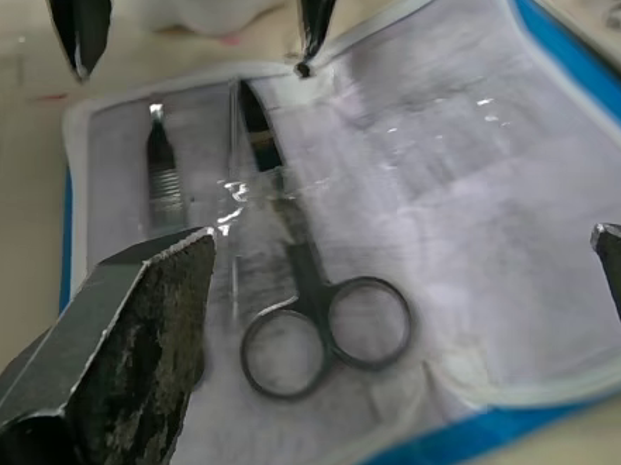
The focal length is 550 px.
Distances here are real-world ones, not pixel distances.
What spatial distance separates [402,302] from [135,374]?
0.086 m

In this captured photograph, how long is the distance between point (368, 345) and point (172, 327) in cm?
6.9

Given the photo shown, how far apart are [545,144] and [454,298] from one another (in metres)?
0.056

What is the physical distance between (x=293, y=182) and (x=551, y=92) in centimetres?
8.8

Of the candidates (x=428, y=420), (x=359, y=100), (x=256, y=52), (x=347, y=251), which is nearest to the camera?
(x=428, y=420)

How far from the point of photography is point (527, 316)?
0.420ft

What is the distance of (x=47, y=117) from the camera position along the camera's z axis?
0.227 m

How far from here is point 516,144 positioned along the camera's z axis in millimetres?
158

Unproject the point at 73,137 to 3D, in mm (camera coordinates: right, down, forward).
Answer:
(-87, -35, 208)

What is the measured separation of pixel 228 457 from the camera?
0.126 meters

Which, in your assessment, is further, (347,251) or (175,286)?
(347,251)

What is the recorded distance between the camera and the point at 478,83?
178mm

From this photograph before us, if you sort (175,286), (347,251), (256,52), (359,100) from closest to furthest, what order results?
(175,286) → (347,251) → (359,100) → (256,52)

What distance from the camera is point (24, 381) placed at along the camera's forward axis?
6.0 cm

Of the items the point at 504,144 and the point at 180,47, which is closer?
the point at 504,144

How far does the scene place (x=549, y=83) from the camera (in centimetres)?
17.4

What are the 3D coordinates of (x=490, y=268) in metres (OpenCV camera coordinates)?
(0.046, 0.009, 0.137)

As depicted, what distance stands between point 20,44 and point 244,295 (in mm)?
199

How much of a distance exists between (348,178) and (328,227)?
19 millimetres

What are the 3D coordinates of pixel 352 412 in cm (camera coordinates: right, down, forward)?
(1.0, 4.1, 12.8)

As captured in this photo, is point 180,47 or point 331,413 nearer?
point 331,413

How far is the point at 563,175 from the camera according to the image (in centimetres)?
14.7

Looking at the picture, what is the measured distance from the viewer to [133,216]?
179 mm
